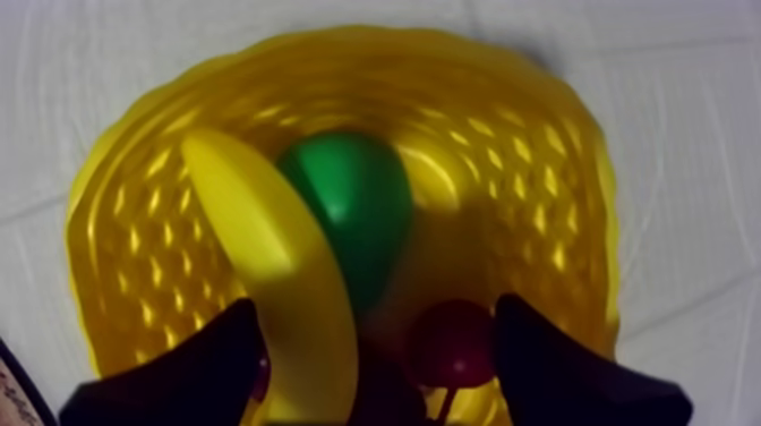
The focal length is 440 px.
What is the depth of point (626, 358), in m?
0.240
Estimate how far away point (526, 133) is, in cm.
15.2
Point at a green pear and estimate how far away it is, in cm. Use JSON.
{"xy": [350, 204], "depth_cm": 17.0}
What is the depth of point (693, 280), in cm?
24.0
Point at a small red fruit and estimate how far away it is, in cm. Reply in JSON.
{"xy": [453, 341], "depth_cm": 19.2}
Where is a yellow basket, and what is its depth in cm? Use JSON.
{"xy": [545, 204], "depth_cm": 16.0}
